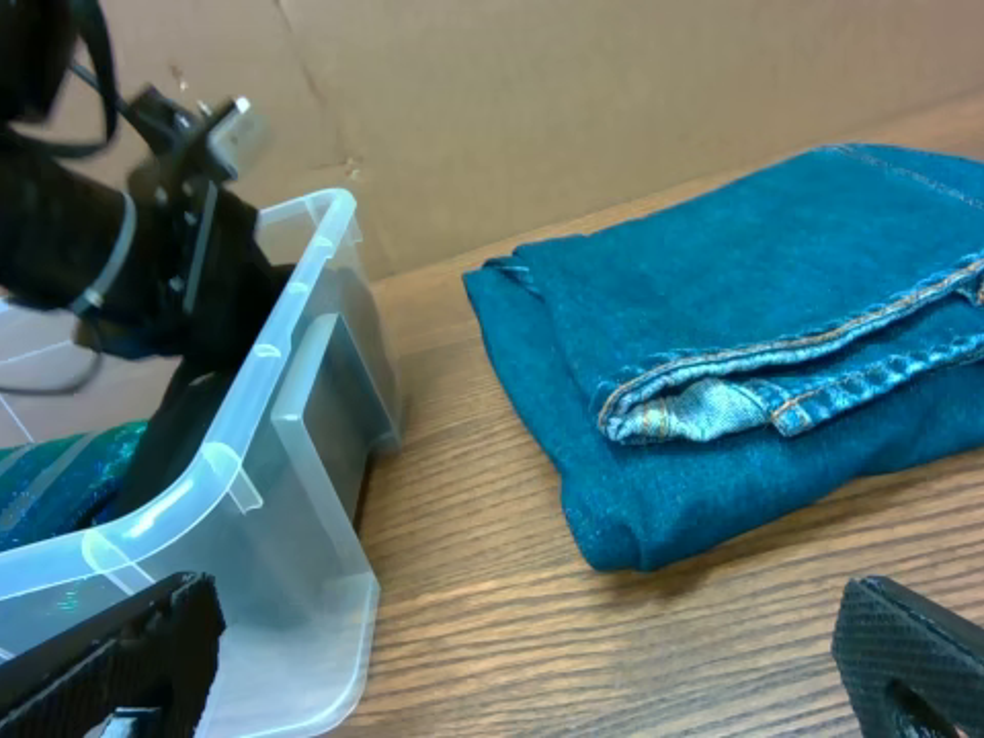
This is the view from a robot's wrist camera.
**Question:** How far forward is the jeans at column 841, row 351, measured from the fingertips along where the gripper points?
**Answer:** Roughly 18.8 centimeters.

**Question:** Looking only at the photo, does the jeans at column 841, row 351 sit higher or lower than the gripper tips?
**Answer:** Higher.

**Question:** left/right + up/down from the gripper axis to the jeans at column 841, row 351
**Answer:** 13.2 centimeters right, then 4.0 centimeters down.

